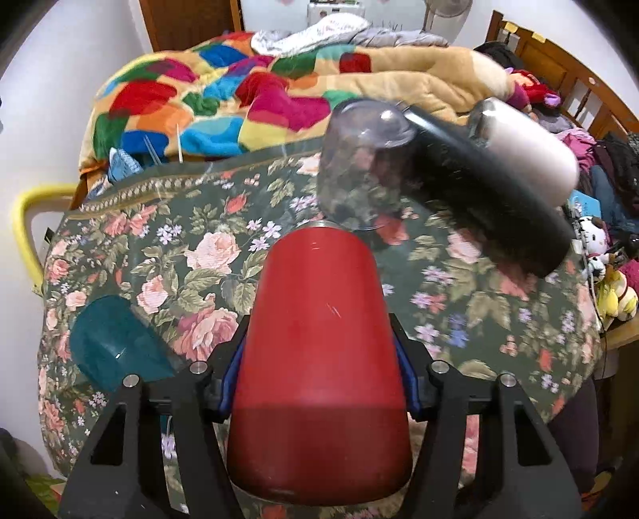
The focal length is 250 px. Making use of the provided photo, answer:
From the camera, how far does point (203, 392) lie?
6.7cm

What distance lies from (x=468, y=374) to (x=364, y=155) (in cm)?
17.4

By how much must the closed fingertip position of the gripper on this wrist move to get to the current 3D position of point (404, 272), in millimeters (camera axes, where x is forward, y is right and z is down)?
(51, 64, -23)

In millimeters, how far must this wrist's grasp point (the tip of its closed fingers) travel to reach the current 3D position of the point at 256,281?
72

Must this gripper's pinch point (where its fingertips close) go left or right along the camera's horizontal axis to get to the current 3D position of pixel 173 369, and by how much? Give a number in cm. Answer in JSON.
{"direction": "left", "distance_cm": 9.0}

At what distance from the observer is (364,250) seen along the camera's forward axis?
0.374 feet

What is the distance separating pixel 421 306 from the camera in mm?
171

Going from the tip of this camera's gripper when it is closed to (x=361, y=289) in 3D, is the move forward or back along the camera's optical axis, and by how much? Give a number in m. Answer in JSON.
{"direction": "back", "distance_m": 0.038}

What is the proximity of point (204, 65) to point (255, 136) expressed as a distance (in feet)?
1.579

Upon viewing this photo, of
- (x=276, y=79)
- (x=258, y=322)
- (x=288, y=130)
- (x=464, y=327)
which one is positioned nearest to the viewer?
(x=258, y=322)

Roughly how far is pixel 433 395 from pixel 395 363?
19 mm

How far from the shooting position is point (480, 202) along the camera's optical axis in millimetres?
165

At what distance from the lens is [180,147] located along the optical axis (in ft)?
1.114

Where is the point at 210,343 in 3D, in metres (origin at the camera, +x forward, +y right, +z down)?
(0.163, -0.083, 0.064)

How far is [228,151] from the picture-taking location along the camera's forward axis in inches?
14.85

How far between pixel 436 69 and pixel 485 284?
565mm

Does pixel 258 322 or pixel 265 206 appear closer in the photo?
pixel 258 322

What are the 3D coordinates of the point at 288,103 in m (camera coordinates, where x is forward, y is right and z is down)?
(0.397, -0.060, -0.291)

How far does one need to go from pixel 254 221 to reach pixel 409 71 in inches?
22.37

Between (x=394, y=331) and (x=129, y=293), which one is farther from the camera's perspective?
(x=129, y=293)

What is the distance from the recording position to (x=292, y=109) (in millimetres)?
390

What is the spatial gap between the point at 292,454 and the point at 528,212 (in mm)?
214

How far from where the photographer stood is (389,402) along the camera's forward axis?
0.064 metres

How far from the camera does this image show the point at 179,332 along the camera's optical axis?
0.166 metres

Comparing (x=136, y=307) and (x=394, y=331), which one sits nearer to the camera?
(x=394, y=331)

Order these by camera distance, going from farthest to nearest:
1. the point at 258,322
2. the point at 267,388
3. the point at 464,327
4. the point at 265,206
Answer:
the point at 265,206
the point at 464,327
the point at 258,322
the point at 267,388

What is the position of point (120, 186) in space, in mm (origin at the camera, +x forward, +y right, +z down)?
(335, -377, -133)
